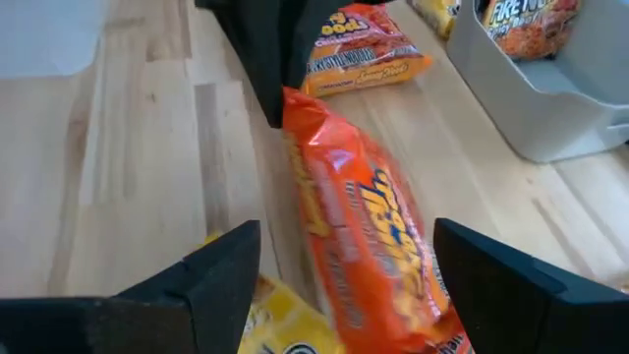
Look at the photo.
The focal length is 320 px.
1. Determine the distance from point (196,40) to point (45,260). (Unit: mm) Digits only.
242
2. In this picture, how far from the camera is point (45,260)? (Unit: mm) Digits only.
209
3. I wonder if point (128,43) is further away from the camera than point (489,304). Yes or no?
yes
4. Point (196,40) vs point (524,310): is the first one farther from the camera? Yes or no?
yes
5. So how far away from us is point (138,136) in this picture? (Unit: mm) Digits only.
267
